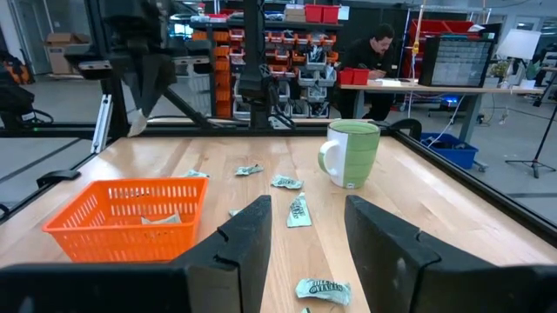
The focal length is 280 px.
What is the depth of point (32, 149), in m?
2.739
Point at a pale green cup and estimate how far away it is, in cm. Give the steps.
Pixel: (349, 149)
Opposite edges: (337, 184), (358, 121)
Size in pixels = √((358 - 337)² + (184 - 121)²) = 66 px
Physical size ≈ 11.4 cm
Distance = focal length × physical size / size in pixels = 280 × 11.4 / 66 = 48.4 cm
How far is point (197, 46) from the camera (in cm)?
37.0
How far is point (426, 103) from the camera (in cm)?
454.5
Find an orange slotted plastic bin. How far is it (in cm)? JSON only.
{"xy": [97, 230], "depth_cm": 27.9}
